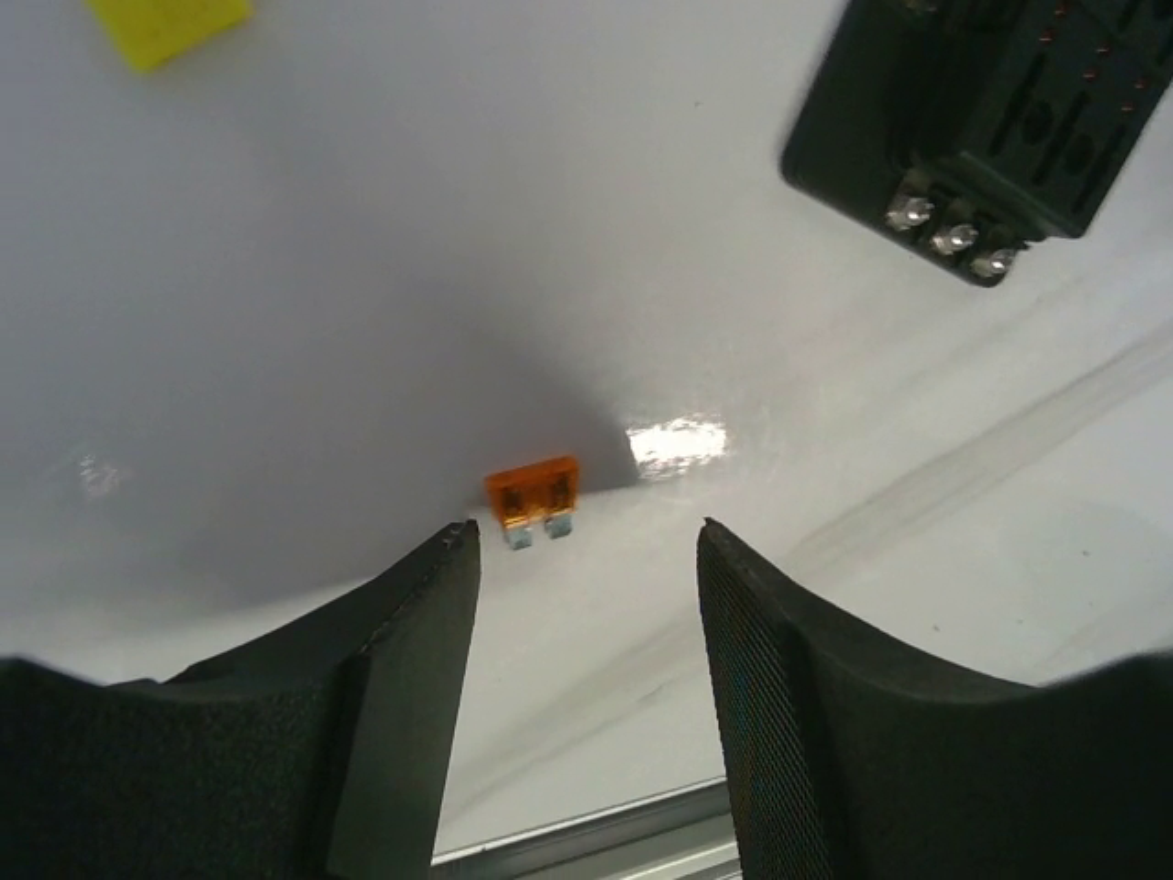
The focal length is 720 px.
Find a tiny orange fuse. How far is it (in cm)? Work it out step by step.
Location: (536, 494)
Edges: (494, 514), (576, 493)
Size in pixels = √((576 - 494)² + (514 - 493)²) = 85 px
Physical size ≈ 1.8 cm
Depth = focal length × physical size / size in pixels = 720 × 1.8 / 85 = 15.2 cm
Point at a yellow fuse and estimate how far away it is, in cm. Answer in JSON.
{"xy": [153, 32], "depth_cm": 9.7}
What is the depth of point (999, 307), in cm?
18.1
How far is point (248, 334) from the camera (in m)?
0.120
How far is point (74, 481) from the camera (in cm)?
12.0
